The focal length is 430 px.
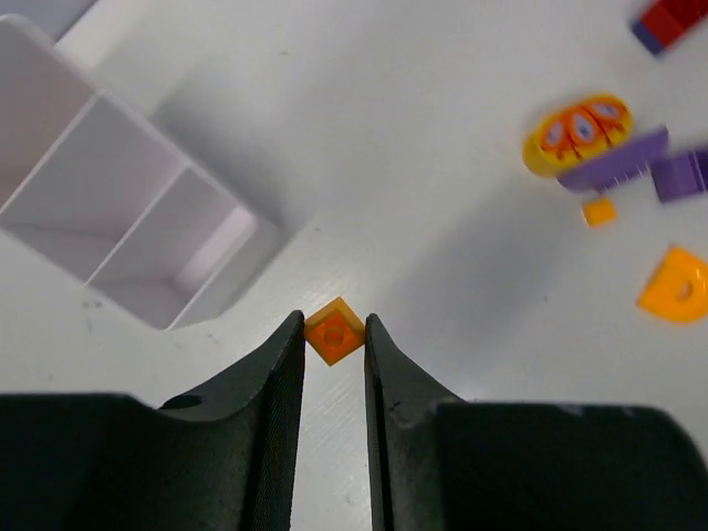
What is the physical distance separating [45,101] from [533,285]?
1.110ft

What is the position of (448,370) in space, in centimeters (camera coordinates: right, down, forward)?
(7.1, 7.5, 31.9)

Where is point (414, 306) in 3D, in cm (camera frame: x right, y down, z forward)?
(4.6, 2.9, 32.3)

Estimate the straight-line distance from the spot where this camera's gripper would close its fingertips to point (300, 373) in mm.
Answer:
58

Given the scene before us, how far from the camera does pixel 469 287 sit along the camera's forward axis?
1.052 feet

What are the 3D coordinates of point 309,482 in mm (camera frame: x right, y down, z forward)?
(-7, 37, 74)

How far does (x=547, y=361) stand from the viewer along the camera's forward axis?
1.029 ft

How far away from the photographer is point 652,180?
1.026 feet

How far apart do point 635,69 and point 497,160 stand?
0.122 m

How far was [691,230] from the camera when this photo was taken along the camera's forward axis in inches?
12.17

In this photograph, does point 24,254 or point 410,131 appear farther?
point 24,254

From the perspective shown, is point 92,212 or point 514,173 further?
point 514,173

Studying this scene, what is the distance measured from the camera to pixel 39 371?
346 mm

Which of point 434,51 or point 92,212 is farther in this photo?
point 434,51

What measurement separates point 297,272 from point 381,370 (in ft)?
0.801

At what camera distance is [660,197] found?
12.09 inches

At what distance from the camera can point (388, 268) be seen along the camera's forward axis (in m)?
0.326

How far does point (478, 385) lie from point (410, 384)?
0.840 feet

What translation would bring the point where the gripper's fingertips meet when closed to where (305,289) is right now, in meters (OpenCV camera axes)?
(-0.030, -0.002, 0.181)

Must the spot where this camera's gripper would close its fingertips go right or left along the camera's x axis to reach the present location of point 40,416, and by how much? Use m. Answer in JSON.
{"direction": "left", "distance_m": 0.019}

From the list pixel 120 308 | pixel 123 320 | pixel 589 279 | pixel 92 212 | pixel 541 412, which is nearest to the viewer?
pixel 541 412

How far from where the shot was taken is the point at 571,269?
12.41 inches

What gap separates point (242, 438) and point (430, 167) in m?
0.306

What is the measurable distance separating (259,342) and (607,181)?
27.2cm

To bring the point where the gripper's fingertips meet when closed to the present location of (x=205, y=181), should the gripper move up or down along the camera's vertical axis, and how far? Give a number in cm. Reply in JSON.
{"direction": "up", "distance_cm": 6.9}

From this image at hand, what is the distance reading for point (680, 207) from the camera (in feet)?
1.018

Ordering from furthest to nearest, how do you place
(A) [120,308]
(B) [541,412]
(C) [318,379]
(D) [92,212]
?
(D) [92,212] > (A) [120,308] > (C) [318,379] > (B) [541,412]
